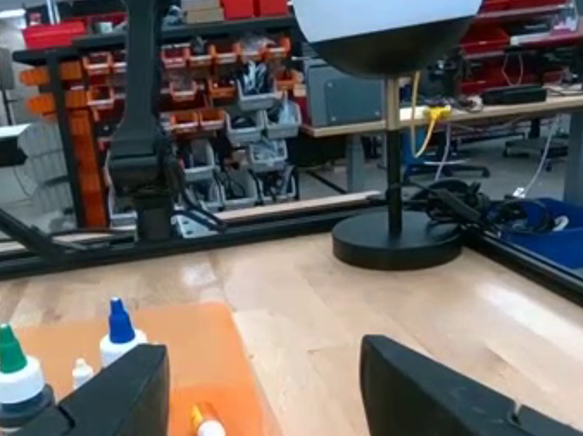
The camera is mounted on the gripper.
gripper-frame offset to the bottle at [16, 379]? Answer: left by 0.125 m / down by 0.122 m / forward by 0.179 m
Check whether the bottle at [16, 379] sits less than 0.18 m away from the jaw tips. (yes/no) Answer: no
